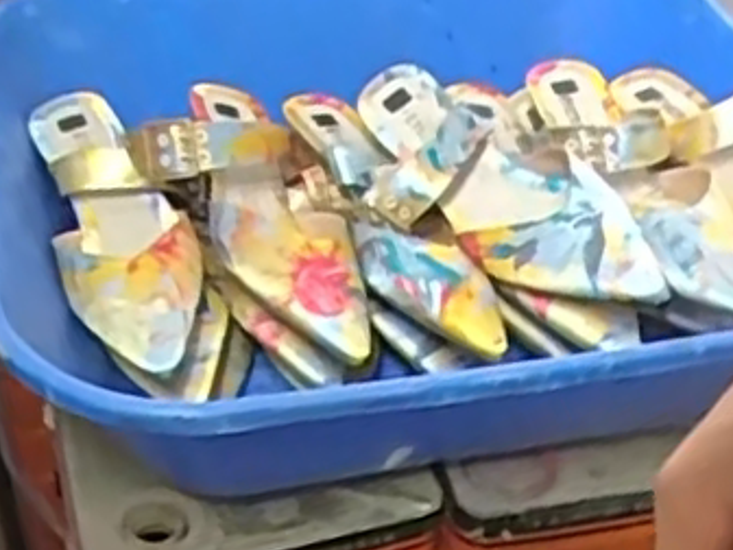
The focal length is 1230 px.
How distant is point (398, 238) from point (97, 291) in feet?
0.610

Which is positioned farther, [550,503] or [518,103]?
[518,103]

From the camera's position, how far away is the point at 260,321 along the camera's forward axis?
809 millimetres

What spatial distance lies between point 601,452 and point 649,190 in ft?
0.600

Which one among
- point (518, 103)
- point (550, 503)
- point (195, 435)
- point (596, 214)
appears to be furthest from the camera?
point (518, 103)

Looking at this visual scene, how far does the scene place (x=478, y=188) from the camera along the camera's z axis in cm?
80.7

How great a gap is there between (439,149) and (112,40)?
0.330m

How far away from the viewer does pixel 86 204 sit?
838mm

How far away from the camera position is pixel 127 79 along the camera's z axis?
1017mm

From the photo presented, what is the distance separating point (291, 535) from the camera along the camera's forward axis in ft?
2.569

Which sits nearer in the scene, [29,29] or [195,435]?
[195,435]

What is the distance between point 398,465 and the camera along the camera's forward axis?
0.796m

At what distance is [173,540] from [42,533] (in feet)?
1.081

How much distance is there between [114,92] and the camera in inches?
39.94

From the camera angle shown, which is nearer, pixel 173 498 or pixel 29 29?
pixel 173 498

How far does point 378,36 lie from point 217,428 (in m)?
0.532

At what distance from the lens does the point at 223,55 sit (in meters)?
1.058

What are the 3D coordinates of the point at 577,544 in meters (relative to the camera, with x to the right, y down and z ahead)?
(0.144, 0.185, 0.828)

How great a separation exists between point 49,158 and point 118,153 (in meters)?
0.075

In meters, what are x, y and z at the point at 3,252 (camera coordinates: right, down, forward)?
(-0.209, -0.013, 0.727)

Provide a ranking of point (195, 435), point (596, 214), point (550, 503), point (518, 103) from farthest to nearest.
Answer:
point (518, 103), point (550, 503), point (596, 214), point (195, 435)

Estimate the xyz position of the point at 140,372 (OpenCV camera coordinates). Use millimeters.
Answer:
(-136, 59, 755)

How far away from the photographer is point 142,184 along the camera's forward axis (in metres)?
0.839
